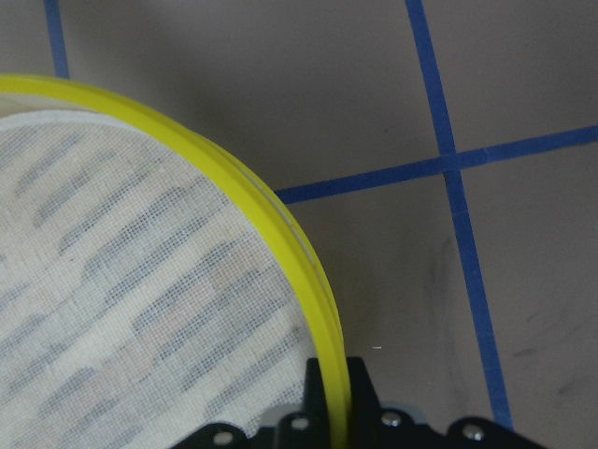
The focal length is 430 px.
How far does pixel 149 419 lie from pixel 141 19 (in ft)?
0.85

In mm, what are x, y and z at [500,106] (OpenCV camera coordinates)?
(119, -70, 263)

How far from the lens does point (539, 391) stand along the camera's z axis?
0.815 feet

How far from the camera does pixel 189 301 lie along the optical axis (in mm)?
153

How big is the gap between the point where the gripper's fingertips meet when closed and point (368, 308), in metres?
0.11

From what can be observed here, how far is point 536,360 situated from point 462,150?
131 mm

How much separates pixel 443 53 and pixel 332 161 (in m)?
0.10

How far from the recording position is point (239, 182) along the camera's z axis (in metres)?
0.12

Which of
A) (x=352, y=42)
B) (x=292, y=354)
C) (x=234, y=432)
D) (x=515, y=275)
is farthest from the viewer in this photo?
(x=352, y=42)

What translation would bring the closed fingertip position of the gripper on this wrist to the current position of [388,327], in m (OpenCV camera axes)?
(0.040, 0.004, 0.102)

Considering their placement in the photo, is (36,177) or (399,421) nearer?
(399,421)

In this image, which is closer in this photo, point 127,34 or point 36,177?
point 36,177

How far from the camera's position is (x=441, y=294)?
0.849ft

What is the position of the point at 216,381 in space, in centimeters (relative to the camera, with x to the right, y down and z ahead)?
(-3.1, 5.7, 15.3)

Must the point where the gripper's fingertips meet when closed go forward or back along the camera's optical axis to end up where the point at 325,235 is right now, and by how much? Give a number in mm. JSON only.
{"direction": "forward", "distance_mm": 110}

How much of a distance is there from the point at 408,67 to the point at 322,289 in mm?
196

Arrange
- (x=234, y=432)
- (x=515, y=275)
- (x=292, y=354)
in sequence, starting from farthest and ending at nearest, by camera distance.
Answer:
1. (x=515, y=275)
2. (x=292, y=354)
3. (x=234, y=432)

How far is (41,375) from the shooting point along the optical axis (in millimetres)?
160

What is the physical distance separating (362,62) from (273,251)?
19.6 cm

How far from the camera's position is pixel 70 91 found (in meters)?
0.12

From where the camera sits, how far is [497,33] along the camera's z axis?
0.873ft

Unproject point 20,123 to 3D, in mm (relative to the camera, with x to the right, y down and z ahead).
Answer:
(-97, -33, 147)

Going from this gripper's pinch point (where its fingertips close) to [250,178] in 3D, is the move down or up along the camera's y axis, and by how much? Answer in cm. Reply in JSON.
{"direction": "up", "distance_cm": 7.3}

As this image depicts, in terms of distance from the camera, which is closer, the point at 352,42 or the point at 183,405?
the point at 183,405

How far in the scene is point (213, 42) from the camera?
0.29m

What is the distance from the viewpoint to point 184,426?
155 mm

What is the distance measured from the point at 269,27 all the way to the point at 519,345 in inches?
9.88
